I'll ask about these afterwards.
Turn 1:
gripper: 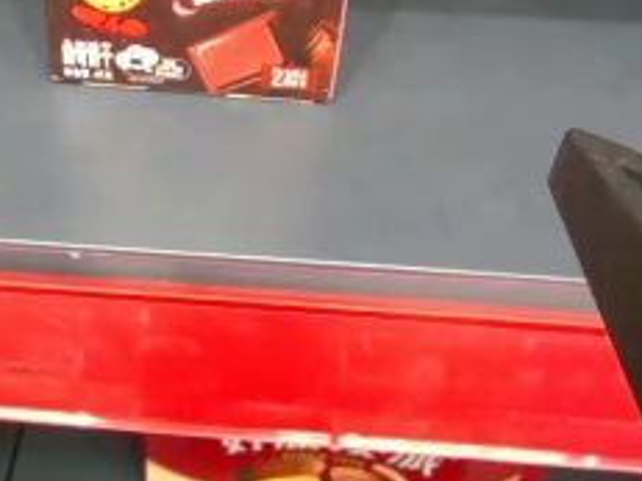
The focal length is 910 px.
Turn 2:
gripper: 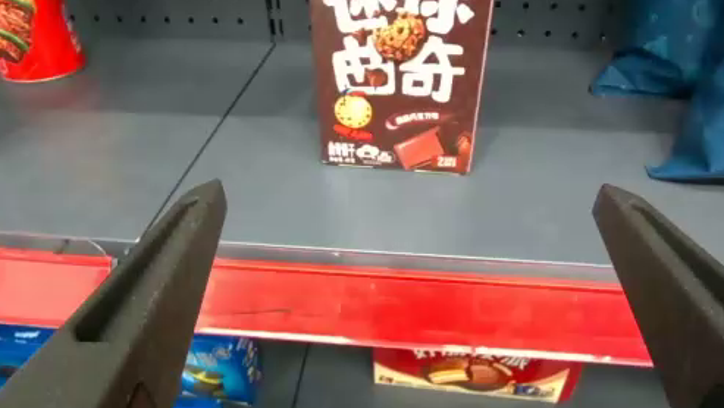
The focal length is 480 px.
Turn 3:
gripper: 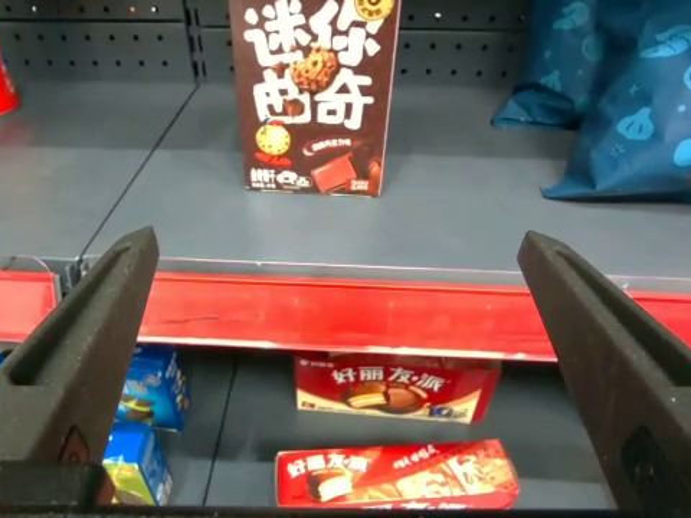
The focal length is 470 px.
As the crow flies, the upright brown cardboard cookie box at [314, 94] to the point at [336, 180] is six centimetres.
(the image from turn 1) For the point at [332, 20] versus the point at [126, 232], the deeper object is the point at [332, 20].
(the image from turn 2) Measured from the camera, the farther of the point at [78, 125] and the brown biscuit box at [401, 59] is the point at [78, 125].
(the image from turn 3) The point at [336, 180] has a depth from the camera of thirty-two centimetres.
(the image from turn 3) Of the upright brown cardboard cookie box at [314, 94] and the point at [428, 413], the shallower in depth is the upright brown cardboard cookie box at [314, 94].
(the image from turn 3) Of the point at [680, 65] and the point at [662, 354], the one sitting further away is the point at [680, 65].
